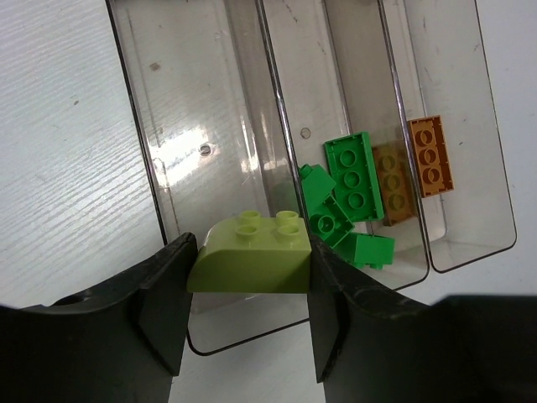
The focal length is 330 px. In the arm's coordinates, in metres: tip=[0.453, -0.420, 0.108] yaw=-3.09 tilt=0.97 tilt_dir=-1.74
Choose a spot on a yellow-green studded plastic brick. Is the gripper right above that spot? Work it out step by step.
Yellow-green studded plastic brick: pixel (252, 252)
Going straight down, the gripper lands at: (250, 241)
Error right in the image ~ -0.006 m
Error up in the image ~ -0.003 m
Image right, in the arm's axes = (cos(yaw), sin(yaw)) = (cos(-3.09), sin(-3.09)) = (-0.999, -0.052)
Image up, in the arm's axes = (-sin(yaw), cos(yaw)) = (0.052, -0.999)
Move = error right * image right + error up * image up = -0.006 * (-0.999, -0.052) + (-0.003) * (0.052, -0.999) = (0.006, 0.003) m
Target = tip + move = (0.453, -0.420) + (0.006, 0.003) = (0.459, -0.417) m
Distance to move = sqrt(0.006**2 + 0.003**2) = 0.007 m
Lined up (within 0.02 m)? 0.007 < 0.02, so yes
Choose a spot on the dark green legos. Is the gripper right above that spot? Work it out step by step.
Dark green legos: pixel (352, 175)
Going straight down, the gripper lands at: (250, 241)
Error right in the image ~ 0.097 m
Error up in the image ~ 0.043 m
Image right, in the arm's axes = (cos(yaw), sin(yaw)) = (cos(-3.09), sin(-3.09)) = (-0.999, -0.052)
Image up, in the arm's axes = (-sin(yaw), cos(yaw)) = (0.052, -0.999)
Move = error right * image right + error up * image up = 0.097 * (-0.999, -0.052) + 0.043 * (0.052, -0.999) = (-0.095, -0.048) m
Target = tip + move = (0.453, -0.420) + (-0.095, -0.048) = (0.358, -0.468) m
Distance to move = sqrt((-0.095)**2 + (-0.048)**2) = 0.106 m
Lined up (within 0.02 m)? 0.106 >= 0.02, so no
